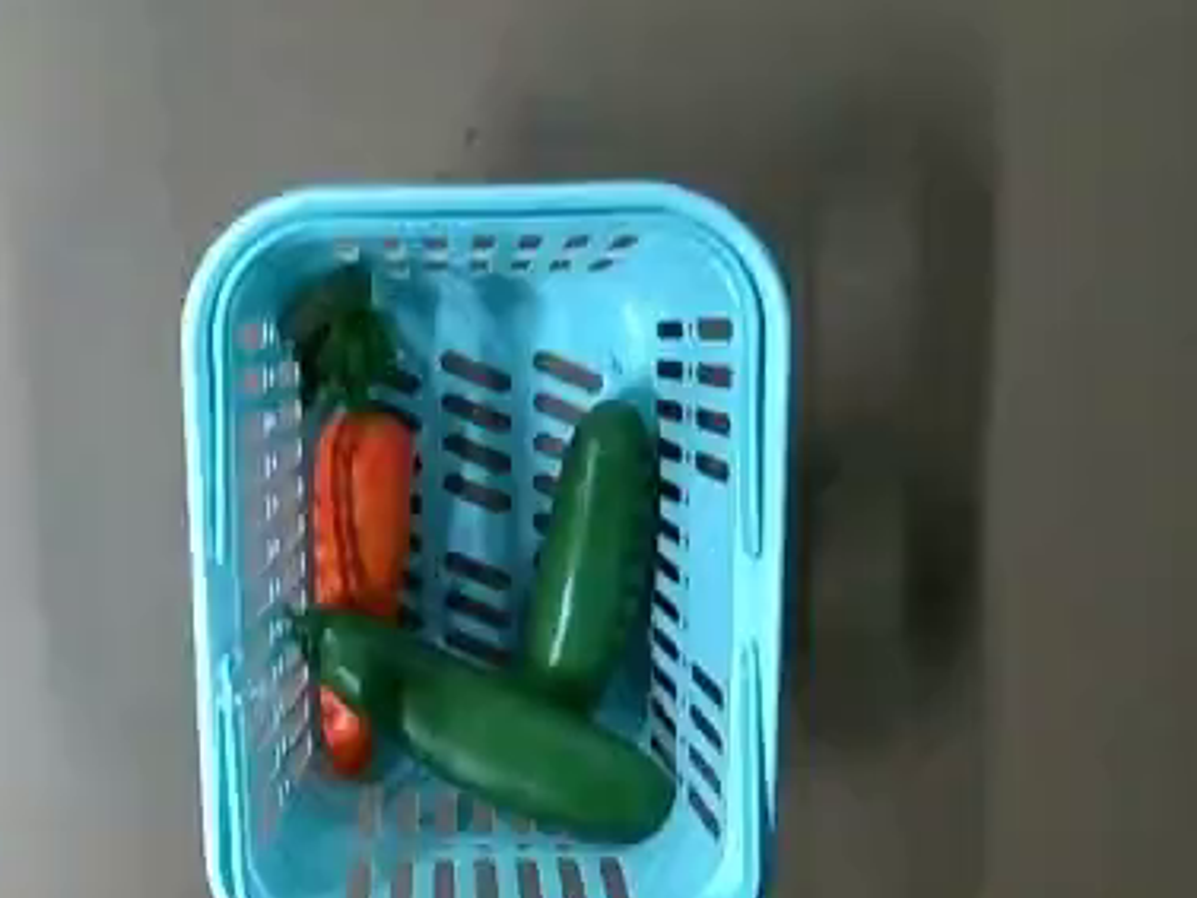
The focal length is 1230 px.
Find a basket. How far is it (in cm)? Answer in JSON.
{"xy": [538, 303], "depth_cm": 54.9}
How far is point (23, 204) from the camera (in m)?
0.543
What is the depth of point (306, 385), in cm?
53.8
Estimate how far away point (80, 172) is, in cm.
54.0
